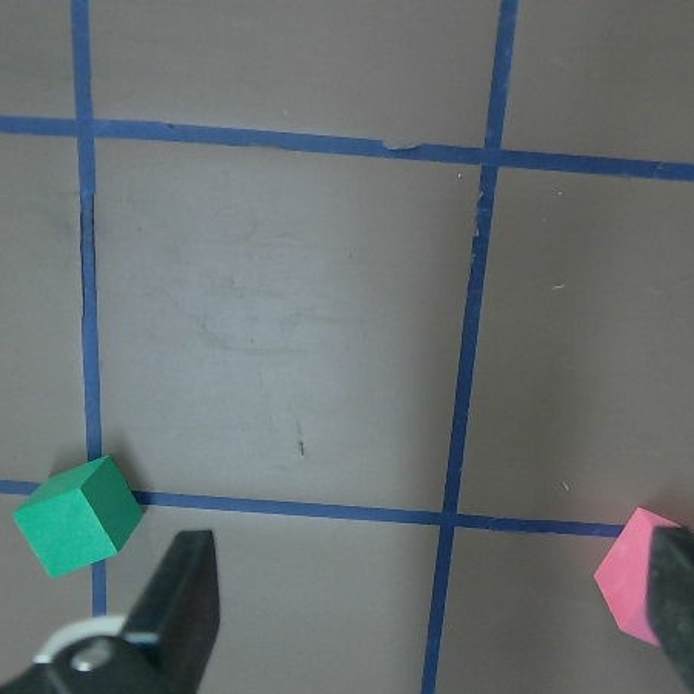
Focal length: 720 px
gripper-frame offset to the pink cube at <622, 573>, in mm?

137 to the right, 154 down, 280 forward

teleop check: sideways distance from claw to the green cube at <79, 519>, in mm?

199 to the left

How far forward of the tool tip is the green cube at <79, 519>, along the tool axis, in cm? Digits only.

25.5

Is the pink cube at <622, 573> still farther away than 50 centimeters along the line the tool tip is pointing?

no

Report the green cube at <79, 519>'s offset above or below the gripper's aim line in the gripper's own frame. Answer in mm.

109 down

